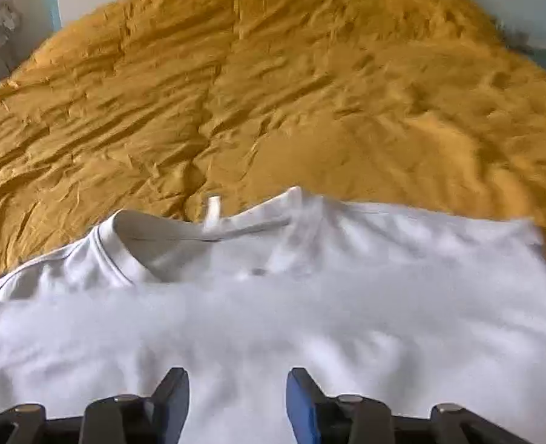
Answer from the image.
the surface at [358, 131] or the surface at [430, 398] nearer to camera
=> surface at [430, 398]
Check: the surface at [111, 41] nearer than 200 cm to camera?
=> yes
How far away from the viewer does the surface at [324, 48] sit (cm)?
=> 108.6
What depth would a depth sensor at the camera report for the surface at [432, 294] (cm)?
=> 28.1
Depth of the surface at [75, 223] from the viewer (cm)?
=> 42.8
